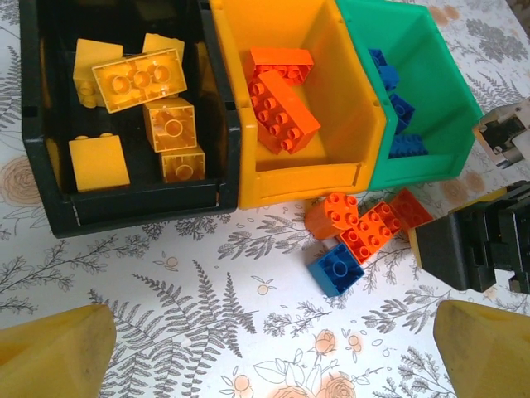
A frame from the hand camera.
Which way should the black container at (52, 24) slide to get farther from the centre of the photo, right or left?
left
Which way should the black container at (52, 24) slide to get closer to the centre of the photo, left or right?
right
